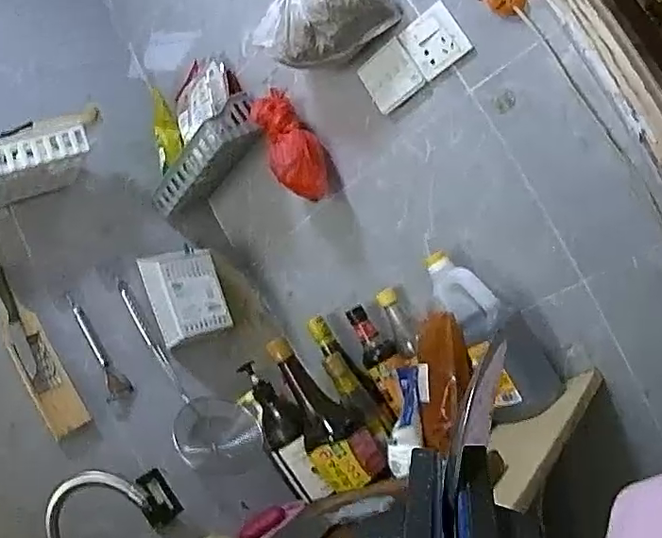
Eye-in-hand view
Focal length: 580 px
Looking at the point at 104,253 and the point at 432,419, what sits nearer the lens is the point at 432,419.
Weighing the point at 276,271 against the point at 68,385 for camera distance, the nearer is the point at 68,385.
The z-distance from the camera to the point at 138,225 is 102.7 cm.
The depth of the point at 408,313 is 90.6 cm.
The distance between the lens and the point at 8,85 is 95.8 cm.
The straight-line distance between the point at 408,313 and the point at 276,271 is 28.6 cm.
